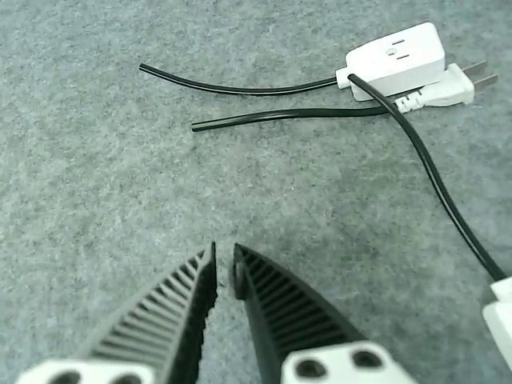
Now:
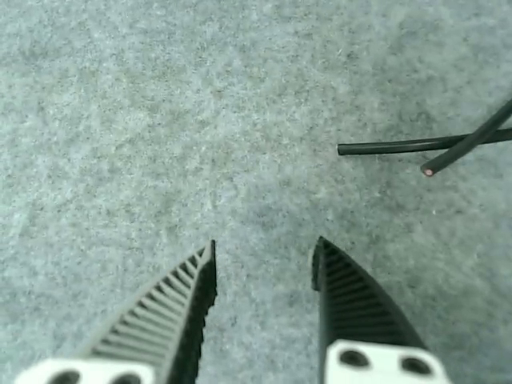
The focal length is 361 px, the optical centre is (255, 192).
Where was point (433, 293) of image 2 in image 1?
[301, 250]
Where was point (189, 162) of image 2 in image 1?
[101, 190]
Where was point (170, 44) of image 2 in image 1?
[81, 106]
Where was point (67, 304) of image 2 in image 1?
[2, 327]
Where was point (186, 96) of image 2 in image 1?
[96, 141]
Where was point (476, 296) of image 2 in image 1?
[334, 245]
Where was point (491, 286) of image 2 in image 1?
[344, 235]
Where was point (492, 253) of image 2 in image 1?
[341, 210]
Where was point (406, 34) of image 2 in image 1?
[259, 69]
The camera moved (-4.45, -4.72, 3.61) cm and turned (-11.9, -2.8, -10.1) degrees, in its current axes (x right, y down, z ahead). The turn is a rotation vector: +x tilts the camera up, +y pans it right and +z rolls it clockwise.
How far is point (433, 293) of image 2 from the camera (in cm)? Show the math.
In image 1: (301, 250)
Lens distortion: small
Corrected for the turn = (301, 250) rotated by (11.9, 2.8, 10.1) degrees = (314, 184)
Parallax in x = 314 - 433 = -119 px
Pixels from centre = 314 - 255 = 59 px
Depth = (focal length * move right - pixels from centre * move ahead) / parallax = (361 * (-4.45) - 59 * 3.61) / (-119) = (-1606.45 - 212.99) / (-119) = -1819.44 / (-119) = 15.3 cm
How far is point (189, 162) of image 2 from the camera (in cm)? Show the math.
In image 1: (101, 190)
Lens distortion: small
Corrected for the turn = (101, 190) rotated by (11.9, 2.8, 10.1) degrees = (126, 89)
Parallax in y = 89 - 162 = -73 px
Pixels from centre = 89 - 192 = -103 px
Depth = (focal length * move down - pixels from centre * move ahead) / parallax = (361 * (-4.72) - (-103) * 3.61) / (-73) = (-1703.92 - (-371.83)) / (-73) = -1332.09 / (-73) = 18.2 cm
